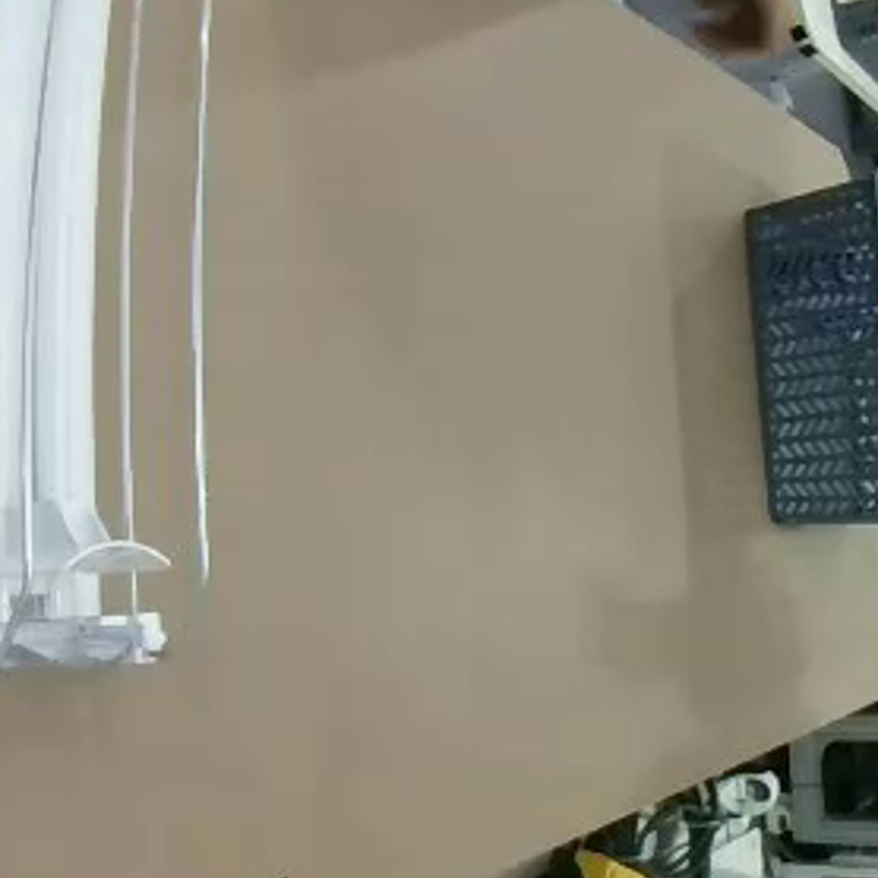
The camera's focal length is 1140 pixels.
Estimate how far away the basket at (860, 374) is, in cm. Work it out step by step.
Actual span ≈ 27.8 cm
Edge pixels: (844, 184), (874, 518)
Apparent span = sqrt((874 - 844)^2 + (518 - 184)^2) = 335 px
Depth = focal length * actual span / apparent span = 1140 * 27.8 / 335 = 94.6 cm
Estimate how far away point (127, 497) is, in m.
0.45
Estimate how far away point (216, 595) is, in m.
0.49
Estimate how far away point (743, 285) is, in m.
0.95
